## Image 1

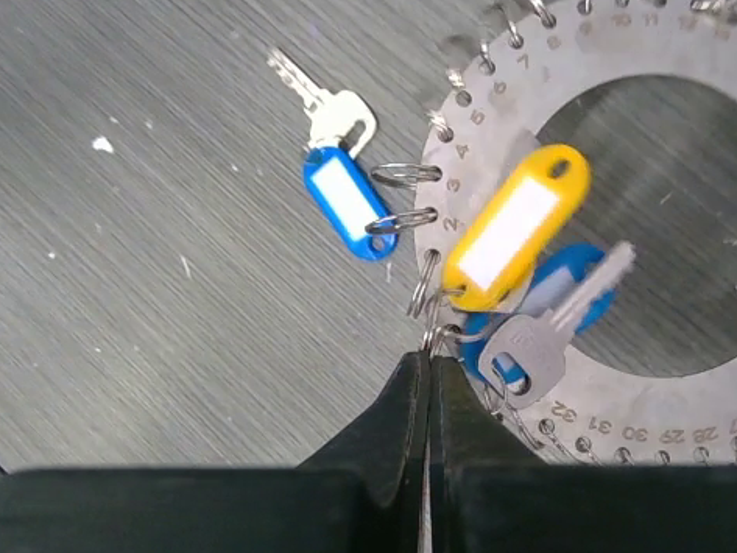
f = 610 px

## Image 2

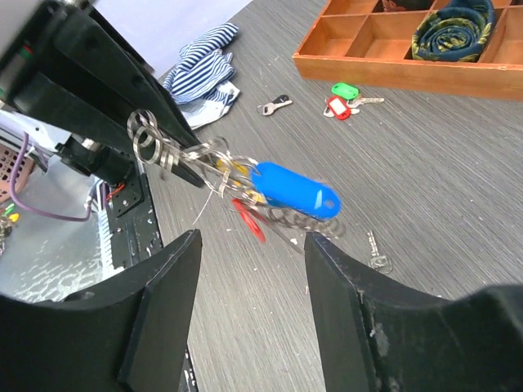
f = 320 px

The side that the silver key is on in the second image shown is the right.
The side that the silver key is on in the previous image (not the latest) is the right.
